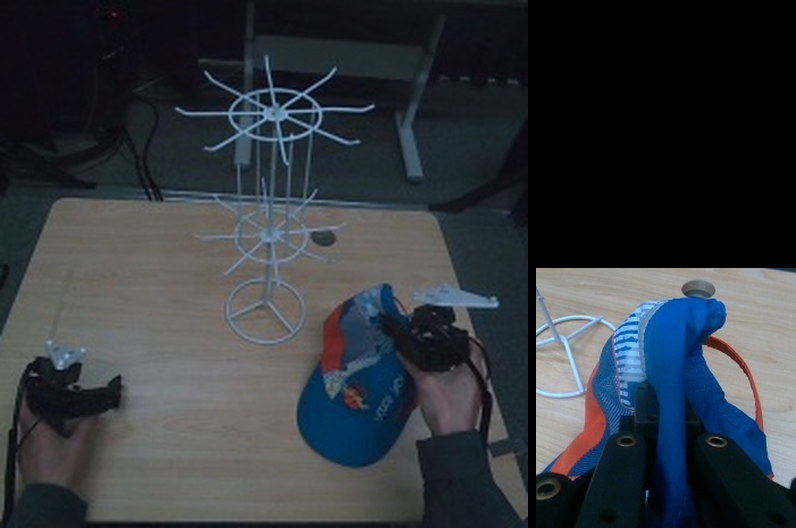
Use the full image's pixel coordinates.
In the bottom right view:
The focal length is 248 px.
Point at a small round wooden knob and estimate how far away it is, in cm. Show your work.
Location: (697, 287)
Edges: (682, 288), (714, 288)
Size in pixels = 714 - 682 = 32 px
Actual size ~ 4.9 cm
Distance = focal length * actual size / size in pixels = 248 * 4.9 / 32 = 38.0 cm
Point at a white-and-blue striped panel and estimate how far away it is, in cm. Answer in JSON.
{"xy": [630, 352], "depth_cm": 11.4}
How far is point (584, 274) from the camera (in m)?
0.422
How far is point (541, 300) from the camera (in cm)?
25.9
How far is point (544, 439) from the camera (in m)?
0.259
